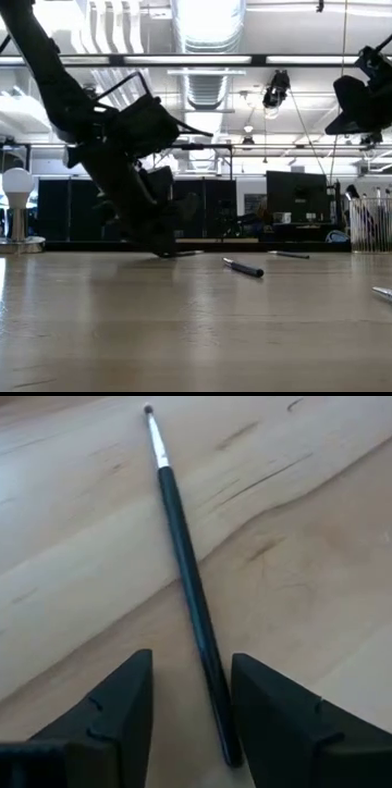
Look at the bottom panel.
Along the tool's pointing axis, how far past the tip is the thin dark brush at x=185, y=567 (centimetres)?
2.2
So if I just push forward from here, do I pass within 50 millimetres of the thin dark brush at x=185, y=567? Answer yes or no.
Yes
